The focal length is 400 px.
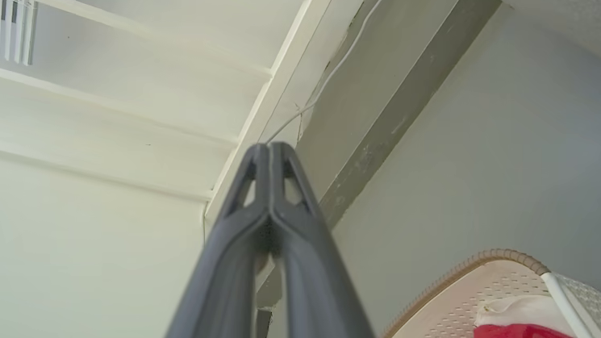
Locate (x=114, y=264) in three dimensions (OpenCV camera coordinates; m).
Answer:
(-0.446, 0.230, 0.930)

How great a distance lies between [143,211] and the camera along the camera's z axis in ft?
3.17

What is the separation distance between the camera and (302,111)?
41.96 inches

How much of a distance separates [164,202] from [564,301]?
0.86 metres

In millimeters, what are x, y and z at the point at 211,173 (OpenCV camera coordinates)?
(-236, 12, 1043)

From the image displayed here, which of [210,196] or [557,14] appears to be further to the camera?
[210,196]

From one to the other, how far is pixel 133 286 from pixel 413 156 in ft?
2.33

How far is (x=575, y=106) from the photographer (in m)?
0.50

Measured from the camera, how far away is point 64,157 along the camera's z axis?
0.86 meters

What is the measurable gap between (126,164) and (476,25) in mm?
806

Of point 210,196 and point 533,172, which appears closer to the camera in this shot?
point 533,172

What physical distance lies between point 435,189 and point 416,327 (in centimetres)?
24.5

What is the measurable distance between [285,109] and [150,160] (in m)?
0.38

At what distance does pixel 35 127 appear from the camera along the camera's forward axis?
0.85 m

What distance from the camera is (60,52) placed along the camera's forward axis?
882 millimetres

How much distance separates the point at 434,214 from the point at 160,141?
0.67 metres

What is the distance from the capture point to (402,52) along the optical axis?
71.8cm

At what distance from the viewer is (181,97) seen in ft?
3.34

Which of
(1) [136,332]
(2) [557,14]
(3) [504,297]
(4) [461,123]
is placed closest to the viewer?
(2) [557,14]

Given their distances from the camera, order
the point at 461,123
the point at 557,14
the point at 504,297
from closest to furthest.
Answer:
1. the point at 557,14
2. the point at 504,297
3. the point at 461,123

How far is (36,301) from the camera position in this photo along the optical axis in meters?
0.85

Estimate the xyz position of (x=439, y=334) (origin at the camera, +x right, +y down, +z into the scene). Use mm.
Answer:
(164, 196, 514)

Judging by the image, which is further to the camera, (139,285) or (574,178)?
(139,285)
